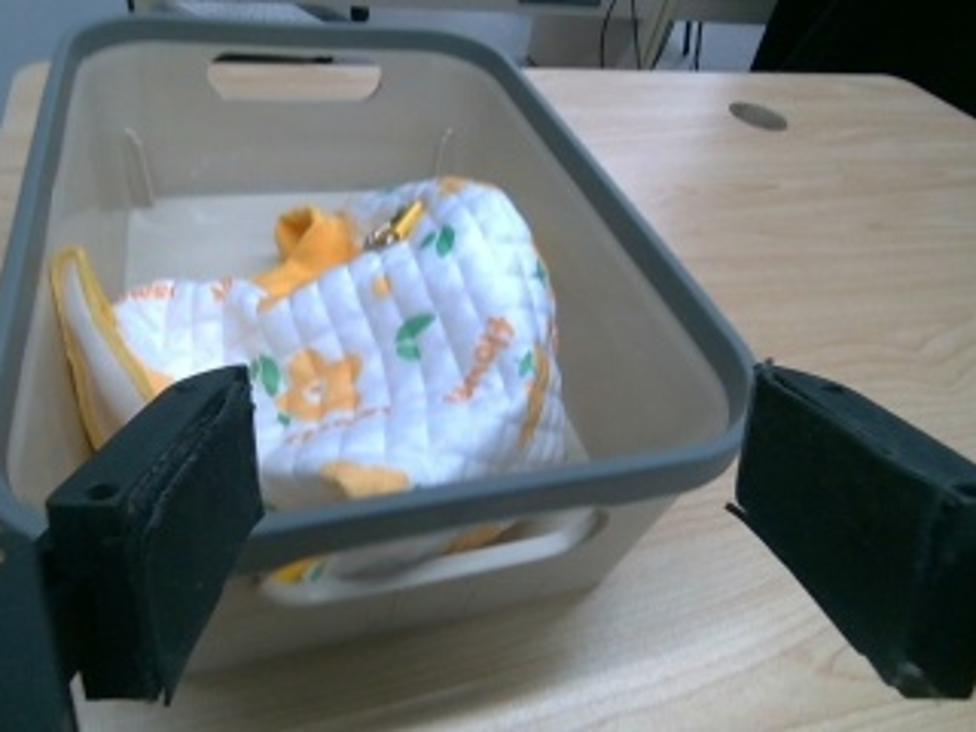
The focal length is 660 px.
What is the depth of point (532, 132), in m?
0.291
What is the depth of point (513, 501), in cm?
14.7
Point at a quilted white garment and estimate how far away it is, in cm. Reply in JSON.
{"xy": [401, 352], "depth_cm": 19.7}
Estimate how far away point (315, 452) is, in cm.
15.5
